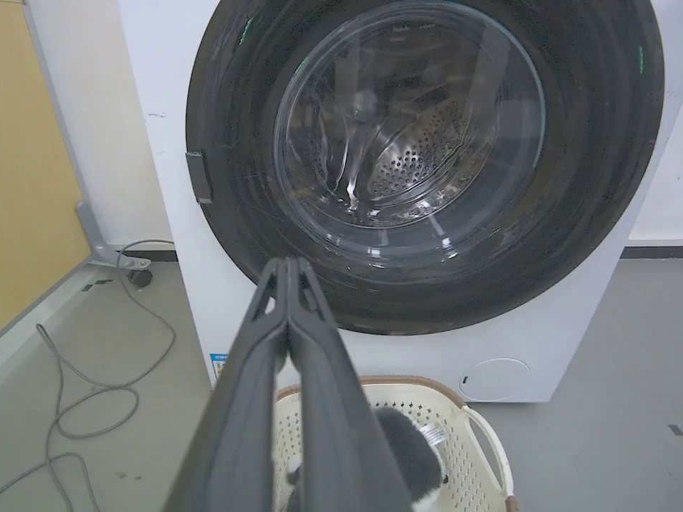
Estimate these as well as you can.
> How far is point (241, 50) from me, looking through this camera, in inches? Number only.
13.2
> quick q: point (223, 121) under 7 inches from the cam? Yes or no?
no
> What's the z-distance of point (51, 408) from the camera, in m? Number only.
0.653
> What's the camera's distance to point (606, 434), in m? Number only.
0.654
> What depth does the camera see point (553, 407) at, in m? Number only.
0.699
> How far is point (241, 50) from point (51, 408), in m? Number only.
0.804
